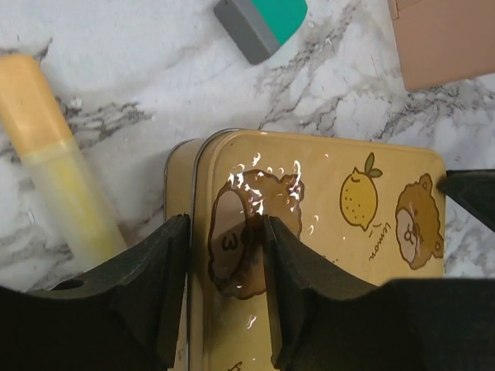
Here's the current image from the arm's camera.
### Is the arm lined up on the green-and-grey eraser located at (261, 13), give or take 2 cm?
Nope.

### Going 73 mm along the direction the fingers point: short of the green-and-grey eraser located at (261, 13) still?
Yep.

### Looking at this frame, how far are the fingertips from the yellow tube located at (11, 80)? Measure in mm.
The yellow tube located at (11, 80) is 109 mm away.

